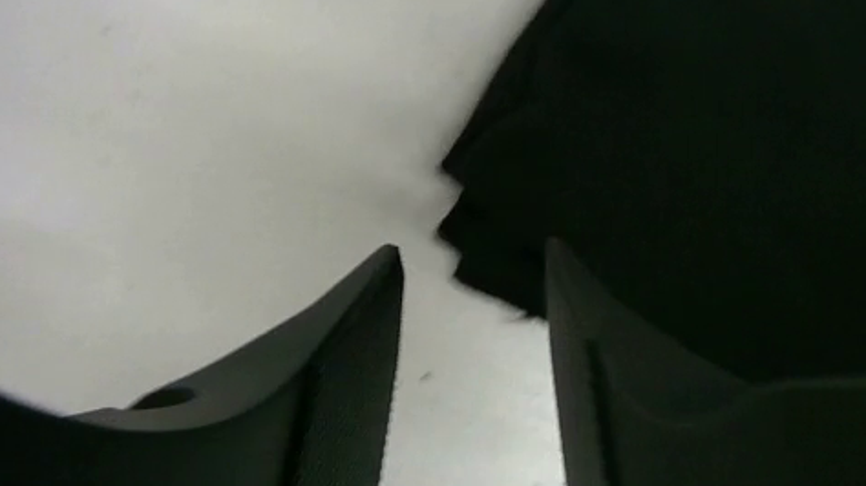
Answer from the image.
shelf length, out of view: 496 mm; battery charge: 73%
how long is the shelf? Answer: 496 mm
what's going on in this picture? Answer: two dark gripper fingers hover over a pale surface, with a black, fabric-like item with a jagged edge lying on the right.
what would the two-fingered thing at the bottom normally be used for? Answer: grabbing and holding things
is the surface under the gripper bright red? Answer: no, the surface is a pale whitish color.
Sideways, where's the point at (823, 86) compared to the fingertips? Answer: 4.2 in to the right
